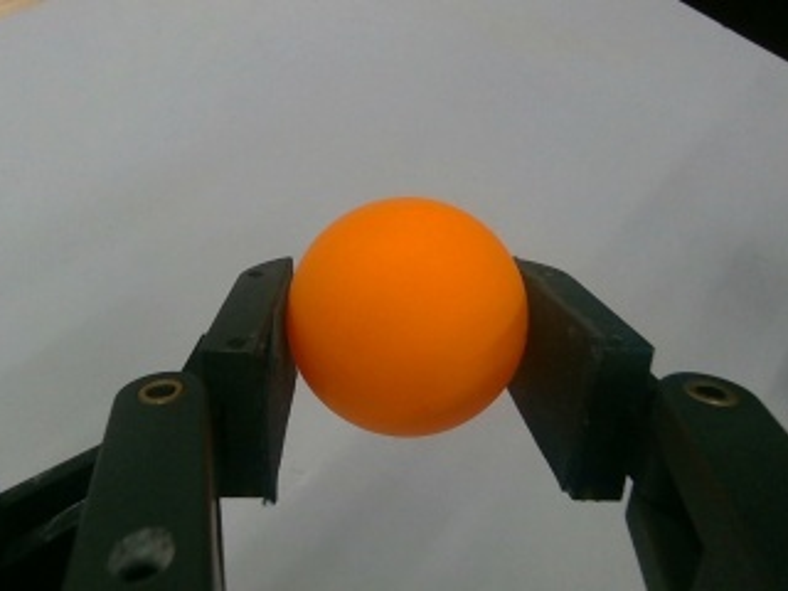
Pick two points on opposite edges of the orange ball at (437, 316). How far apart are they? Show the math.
True size ≈ 3.9 cm
Edges: (289, 316), (525, 316)
Size in the image = 525 − 289 = 236 px
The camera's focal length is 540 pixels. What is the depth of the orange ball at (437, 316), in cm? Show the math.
Distance from the camera = focal length × true size ÷ size in the image = 540 × 3.9 ÷ 236 = 8.9 cm
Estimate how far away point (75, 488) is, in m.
0.07
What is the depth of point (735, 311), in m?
0.23
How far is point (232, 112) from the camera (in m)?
0.25
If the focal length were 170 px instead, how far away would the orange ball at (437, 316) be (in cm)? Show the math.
Distance from the camera = focal length × true size ÷ size in the image = 170 × 3.9 ÷ 236 = 2.8 cm
